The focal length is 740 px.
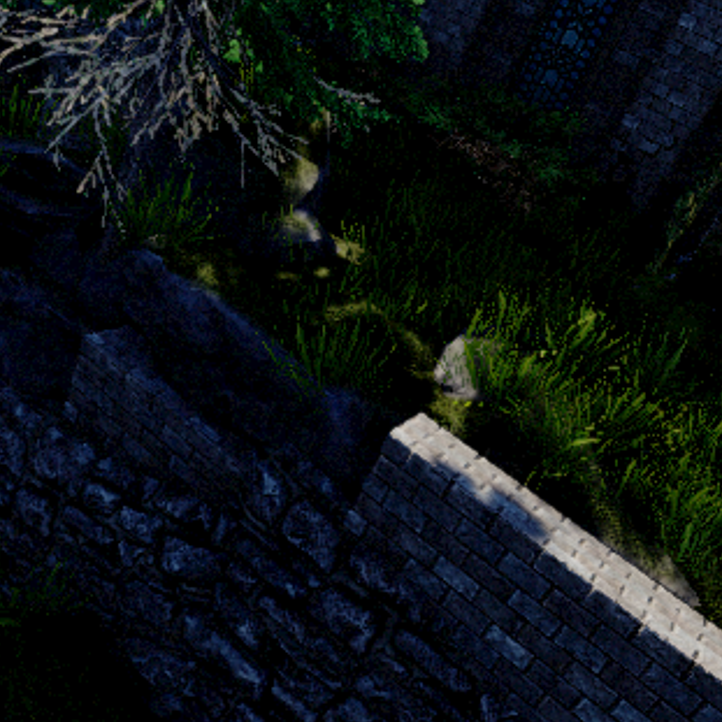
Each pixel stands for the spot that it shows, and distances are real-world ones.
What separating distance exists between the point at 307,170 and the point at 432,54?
17.9 ft

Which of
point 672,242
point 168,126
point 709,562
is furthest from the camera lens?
point 672,242

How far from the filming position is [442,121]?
8729 mm

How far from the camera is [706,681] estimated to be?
4457mm

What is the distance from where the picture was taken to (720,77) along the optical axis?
10.00m

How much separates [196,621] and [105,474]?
158 cm

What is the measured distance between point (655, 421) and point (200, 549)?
4.01 m

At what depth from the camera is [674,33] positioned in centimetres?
1018

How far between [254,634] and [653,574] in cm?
318

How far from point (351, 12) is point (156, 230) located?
2.59m

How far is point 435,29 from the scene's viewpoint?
12073mm

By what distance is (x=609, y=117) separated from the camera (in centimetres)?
1109

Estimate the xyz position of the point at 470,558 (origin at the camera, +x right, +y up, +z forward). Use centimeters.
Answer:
(78, -139, 519)

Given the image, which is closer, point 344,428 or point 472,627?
point 472,627

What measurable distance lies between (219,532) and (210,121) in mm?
3918

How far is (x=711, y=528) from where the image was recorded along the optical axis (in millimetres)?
5450

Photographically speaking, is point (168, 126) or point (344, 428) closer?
point (344, 428)

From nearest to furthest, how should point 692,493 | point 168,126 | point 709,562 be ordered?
point 709,562
point 692,493
point 168,126

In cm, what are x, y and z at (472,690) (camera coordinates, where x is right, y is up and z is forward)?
(83, -241, 541)

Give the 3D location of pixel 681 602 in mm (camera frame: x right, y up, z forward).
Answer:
(2189, -1642, 4928)

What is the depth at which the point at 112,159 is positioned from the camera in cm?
891

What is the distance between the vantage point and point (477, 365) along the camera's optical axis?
6620mm

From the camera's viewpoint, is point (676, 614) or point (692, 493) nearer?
point (676, 614)
